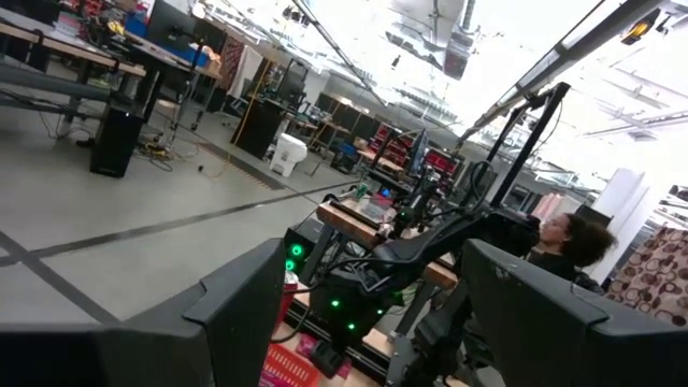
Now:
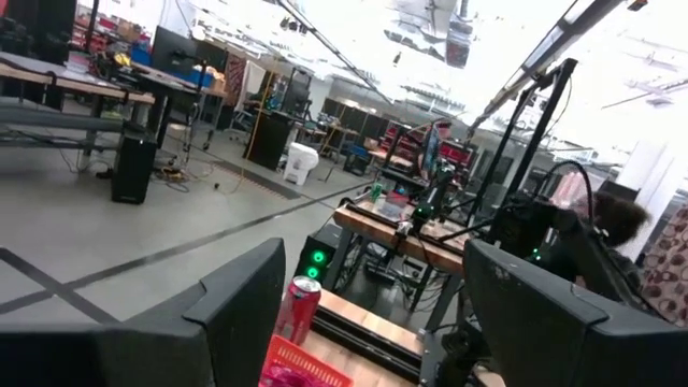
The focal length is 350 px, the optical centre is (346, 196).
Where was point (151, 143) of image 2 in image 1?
[137, 117]
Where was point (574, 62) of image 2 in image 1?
[567, 87]
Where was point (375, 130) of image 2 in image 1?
[366, 130]
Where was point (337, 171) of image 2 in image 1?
[324, 167]
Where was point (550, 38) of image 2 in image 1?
[546, 60]
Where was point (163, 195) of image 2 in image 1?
[145, 171]
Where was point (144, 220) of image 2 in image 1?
[123, 195]
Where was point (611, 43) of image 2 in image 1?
[602, 73]
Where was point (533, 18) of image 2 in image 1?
[532, 39]
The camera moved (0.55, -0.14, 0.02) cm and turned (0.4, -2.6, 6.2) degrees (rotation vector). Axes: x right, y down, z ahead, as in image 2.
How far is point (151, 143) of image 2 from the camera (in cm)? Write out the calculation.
In image 1: (137, 117)
Lens distortion: small
Without the rotation = (137, 117) rotated by (-0.4, 2.6, -6.2) degrees = (151, 143)
Shift in x = 151 - 151 = 0 px, too small to triangulate
Estimated depth ~ 299.8 cm
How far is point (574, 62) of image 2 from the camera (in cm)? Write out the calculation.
In image 1: (567, 87)
Lens distortion: small
Without the rotation = (567, 87) rotated by (-0.4, 2.6, -6.2) degrees = (576, 62)
Shift in x = 576 - 574 = 2 px, too small to triangulate
Estimated depth ~ 146.9 cm
